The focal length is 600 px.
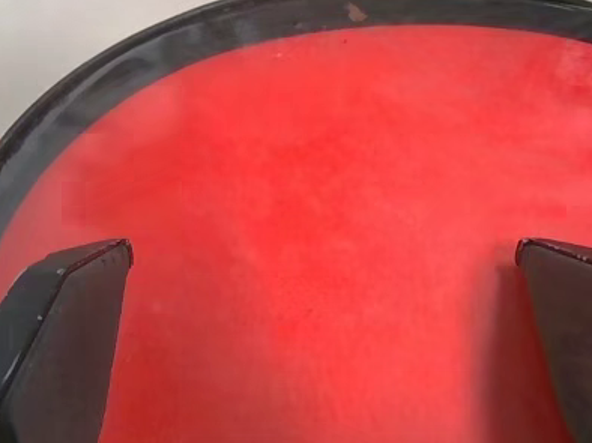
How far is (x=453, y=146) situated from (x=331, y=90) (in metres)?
0.032

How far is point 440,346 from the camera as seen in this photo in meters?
0.103

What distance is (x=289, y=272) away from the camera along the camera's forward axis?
11.5 centimetres

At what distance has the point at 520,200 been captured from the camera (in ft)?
0.384

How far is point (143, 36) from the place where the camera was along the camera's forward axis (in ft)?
0.506

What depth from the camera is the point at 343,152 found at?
13.0 centimetres

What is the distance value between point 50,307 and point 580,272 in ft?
0.239

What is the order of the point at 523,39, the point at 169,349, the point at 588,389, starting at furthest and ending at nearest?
the point at 523,39 → the point at 169,349 → the point at 588,389

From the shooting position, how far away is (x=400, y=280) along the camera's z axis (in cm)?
11.1

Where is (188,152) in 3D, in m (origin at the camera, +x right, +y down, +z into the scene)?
(-0.025, -0.016, 0.136)

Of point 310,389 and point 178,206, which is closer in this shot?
point 310,389

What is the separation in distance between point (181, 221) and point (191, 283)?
15 mm

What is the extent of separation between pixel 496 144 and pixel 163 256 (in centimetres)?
7.3

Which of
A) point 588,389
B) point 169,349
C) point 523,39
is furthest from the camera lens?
point 523,39

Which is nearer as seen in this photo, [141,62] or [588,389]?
[588,389]

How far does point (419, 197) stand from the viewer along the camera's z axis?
12.0cm

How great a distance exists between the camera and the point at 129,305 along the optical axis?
0.376 ft

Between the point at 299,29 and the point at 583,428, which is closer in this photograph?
the point at 583,428

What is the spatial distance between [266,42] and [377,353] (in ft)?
0.285

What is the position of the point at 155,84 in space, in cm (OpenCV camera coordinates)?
(-3.6, -3.5, 15.0)

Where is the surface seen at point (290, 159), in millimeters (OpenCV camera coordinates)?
(-1, -14, 131)

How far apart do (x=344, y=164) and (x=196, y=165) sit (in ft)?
0.109

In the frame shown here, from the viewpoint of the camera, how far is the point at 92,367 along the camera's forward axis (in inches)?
3.28
